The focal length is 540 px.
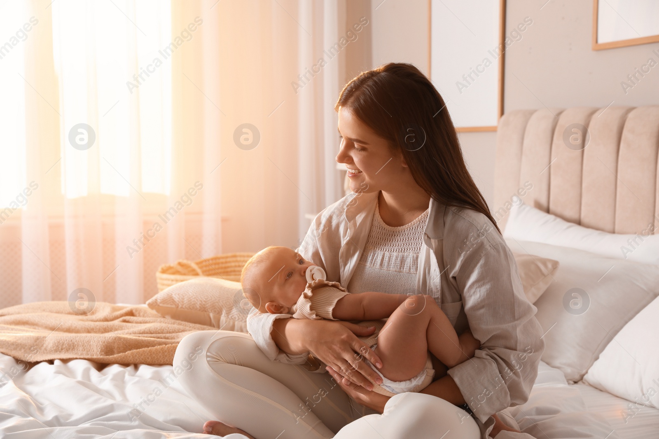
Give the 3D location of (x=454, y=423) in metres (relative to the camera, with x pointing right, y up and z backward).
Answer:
(0.23, -0.38, -1.01)

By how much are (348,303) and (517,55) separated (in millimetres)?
1741

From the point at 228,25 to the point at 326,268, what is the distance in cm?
264

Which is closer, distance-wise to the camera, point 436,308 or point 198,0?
point 436,308

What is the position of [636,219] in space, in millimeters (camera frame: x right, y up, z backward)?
(1027, 1, -1811)

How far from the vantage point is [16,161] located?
311 centimetres

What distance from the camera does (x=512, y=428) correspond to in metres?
1.22

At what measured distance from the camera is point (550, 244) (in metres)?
1.94

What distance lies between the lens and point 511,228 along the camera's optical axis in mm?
2174

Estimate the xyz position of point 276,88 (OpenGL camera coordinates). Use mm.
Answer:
(-361, 892, -3684)

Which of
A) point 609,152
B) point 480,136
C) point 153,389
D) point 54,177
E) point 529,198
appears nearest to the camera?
point 153,389

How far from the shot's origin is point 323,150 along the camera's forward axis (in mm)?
3760

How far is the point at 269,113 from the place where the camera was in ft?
12.1

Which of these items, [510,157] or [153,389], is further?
[510,157]

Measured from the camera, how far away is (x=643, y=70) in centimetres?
191

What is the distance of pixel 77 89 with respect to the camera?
10.4 feet

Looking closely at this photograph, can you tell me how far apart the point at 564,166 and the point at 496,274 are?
1.12m

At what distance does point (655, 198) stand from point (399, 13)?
2.06 meters

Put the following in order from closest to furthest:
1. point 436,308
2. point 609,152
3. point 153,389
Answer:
point 436,308 → point 153,389 → point 609,152

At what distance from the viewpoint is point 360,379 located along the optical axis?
1.16 metres

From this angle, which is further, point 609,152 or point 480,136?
point 480,136

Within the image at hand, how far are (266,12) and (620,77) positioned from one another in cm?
237

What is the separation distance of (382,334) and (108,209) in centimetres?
273
